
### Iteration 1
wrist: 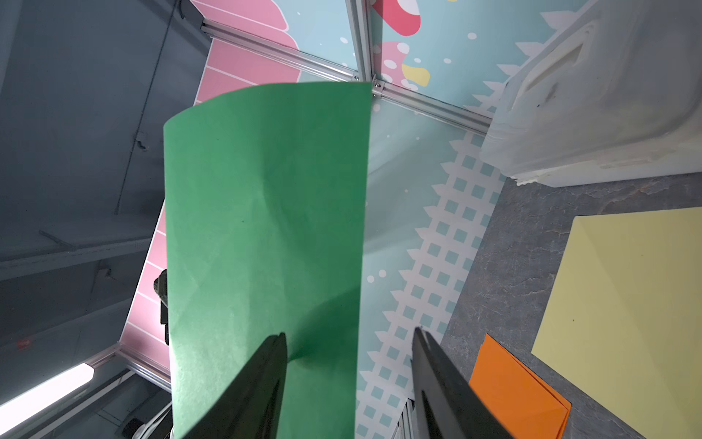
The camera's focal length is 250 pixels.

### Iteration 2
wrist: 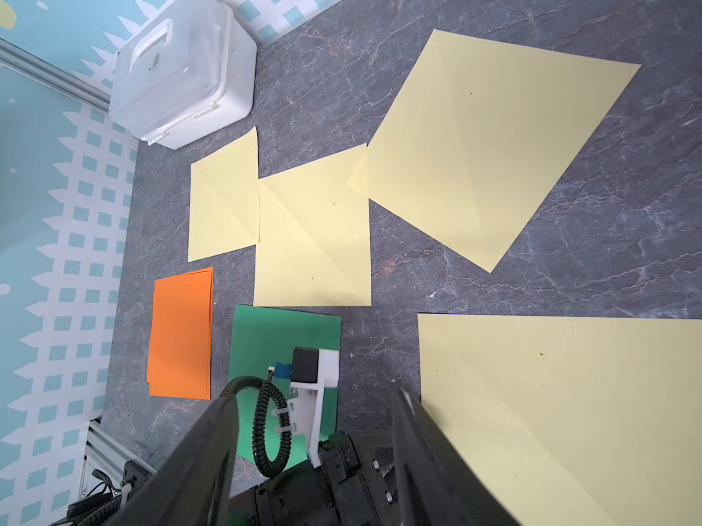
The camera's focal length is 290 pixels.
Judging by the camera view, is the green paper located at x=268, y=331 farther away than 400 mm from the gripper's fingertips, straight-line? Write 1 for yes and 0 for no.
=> 0
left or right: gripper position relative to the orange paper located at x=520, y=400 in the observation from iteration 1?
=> left
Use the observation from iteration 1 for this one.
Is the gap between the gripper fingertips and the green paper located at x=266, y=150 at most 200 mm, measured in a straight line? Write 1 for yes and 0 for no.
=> 1
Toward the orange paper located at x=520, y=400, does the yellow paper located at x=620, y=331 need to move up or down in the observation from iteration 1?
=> down
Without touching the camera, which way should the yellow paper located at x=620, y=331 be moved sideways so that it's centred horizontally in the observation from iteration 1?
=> left
